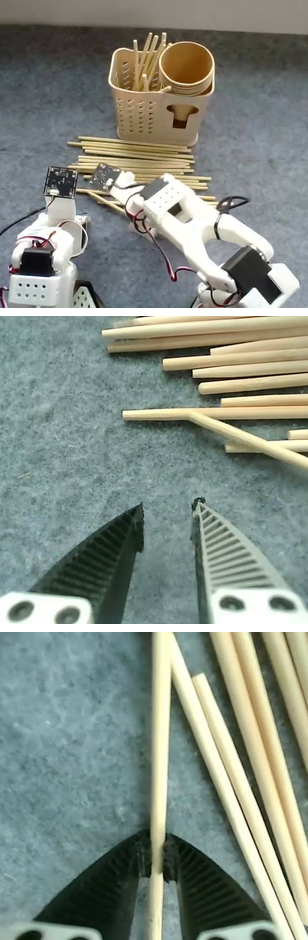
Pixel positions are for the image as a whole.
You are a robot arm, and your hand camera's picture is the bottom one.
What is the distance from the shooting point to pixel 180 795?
11.1cm

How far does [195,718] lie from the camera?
9.5 centimetres

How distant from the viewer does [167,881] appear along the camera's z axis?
11.2cm

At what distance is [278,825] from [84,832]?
0.076 m

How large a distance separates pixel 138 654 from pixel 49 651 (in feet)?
0.091

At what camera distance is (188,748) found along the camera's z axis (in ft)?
0.339

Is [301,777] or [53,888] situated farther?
[53,888]

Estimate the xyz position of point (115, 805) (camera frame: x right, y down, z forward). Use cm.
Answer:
(-1.5, 0.8, 11.4)

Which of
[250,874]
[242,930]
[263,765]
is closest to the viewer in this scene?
[242,930]

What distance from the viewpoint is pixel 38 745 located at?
107mm

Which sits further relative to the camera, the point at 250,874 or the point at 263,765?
the point at 250,874

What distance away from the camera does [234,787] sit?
10.5cm

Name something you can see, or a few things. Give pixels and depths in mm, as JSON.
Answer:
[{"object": "single chopstick", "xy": [160, 754], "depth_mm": 101}]

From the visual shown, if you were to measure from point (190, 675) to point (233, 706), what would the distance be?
0.018 metres

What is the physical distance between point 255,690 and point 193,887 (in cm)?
6.6

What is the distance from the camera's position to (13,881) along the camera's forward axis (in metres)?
0.131

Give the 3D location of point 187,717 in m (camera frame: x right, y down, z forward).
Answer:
(0.011, -0.023, 0.097)

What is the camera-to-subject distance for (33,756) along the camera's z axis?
108 mm
